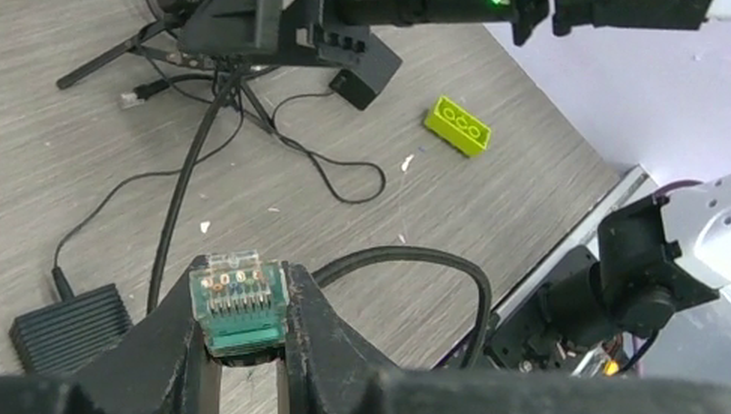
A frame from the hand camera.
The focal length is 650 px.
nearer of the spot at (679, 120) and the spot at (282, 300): the spot at (282, 300)
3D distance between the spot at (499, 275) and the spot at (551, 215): 12.6 cm
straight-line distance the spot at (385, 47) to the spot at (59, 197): 36.4 cm
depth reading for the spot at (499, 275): 62.9 cm
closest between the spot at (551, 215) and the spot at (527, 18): the spot at (527, 18)
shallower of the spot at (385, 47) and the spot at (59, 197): the spot at (59, 197)
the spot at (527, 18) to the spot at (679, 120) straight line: 52.7 cm
